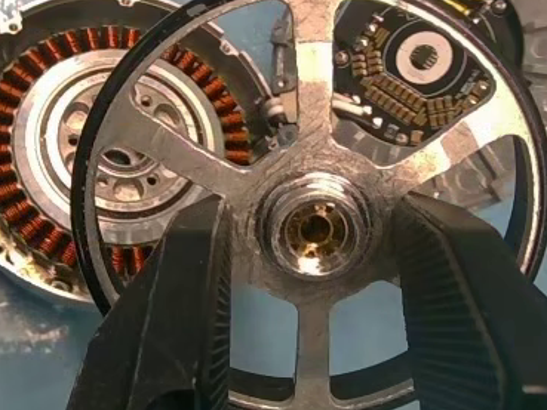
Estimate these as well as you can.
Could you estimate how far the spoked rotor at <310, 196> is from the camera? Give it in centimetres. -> The depth is 9.4 cm.
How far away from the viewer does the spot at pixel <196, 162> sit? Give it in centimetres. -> I'd estimate 9.8 cm.
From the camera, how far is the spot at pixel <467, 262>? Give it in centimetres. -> About 7.5 cm.
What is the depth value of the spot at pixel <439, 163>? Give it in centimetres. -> Roughly 9.8 cm.
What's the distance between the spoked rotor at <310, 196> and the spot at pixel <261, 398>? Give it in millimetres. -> Roughly 38 mm.
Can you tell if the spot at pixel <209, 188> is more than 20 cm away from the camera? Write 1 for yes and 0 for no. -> 0
